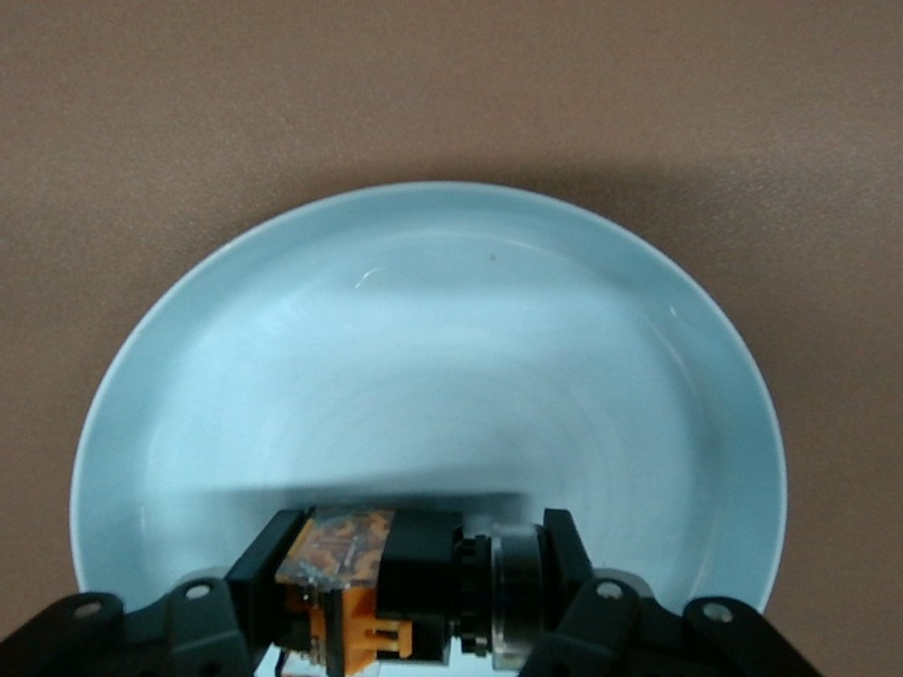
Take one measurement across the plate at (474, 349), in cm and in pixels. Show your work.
Actual span ~ 16.5 cm
Edges: (96, 395), (768, 396)
Apparent span = sqrt((768 - 96)**2 + (396 - 395)**2) = 672 px
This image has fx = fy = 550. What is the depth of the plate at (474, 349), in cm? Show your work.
Distance = focal length * actual span / apparent span = 550 * 16.5 / 672 = 13.5 cm
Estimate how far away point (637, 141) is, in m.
0.142
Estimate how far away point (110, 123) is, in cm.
13.4
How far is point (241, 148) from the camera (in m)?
0.137
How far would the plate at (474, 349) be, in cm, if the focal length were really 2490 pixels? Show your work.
Distance = focal length * actual span / apparent span = 2490 * 16.5 / 672 = 61.1 cm
